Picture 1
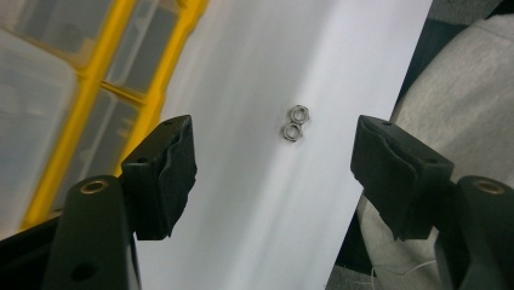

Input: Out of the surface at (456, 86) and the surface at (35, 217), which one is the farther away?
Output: The surface at (456, 86).
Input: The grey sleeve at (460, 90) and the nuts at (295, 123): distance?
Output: ~21.1 cm.
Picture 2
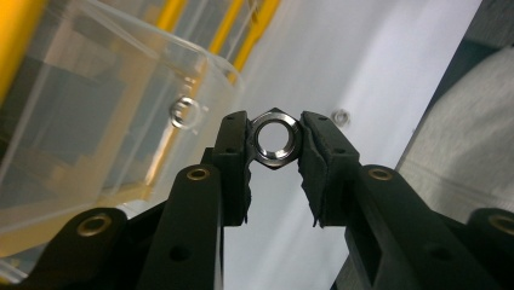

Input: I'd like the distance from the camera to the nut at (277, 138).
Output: ~37.8 cm.
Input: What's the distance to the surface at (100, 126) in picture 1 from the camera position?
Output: ~22.9 cm.
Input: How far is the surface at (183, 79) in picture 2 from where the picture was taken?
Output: ~25.7 cm.
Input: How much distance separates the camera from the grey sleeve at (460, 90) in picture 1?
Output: ~31.7 cm.
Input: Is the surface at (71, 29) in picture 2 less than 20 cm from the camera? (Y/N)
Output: Y.
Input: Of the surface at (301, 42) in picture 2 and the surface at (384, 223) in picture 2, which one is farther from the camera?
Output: The surface at (301, 42) in picture 2.
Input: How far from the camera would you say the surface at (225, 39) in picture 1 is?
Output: ~32.4 cm.
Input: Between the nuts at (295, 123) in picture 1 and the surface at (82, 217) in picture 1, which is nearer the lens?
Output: The surface at (82, 217) in picture 1.
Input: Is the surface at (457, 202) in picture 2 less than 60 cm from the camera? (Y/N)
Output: Y.
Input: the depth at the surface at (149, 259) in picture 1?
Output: ~31.0 cm.
